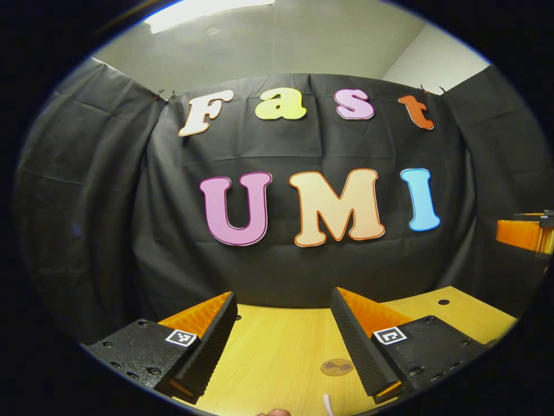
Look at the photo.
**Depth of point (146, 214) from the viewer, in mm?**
720 mm

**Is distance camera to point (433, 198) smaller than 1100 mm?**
Yes

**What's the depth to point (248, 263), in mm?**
680 mm

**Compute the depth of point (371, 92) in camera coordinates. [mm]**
698 mm

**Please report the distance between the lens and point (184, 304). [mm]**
657 mm

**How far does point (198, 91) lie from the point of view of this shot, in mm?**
857 mm

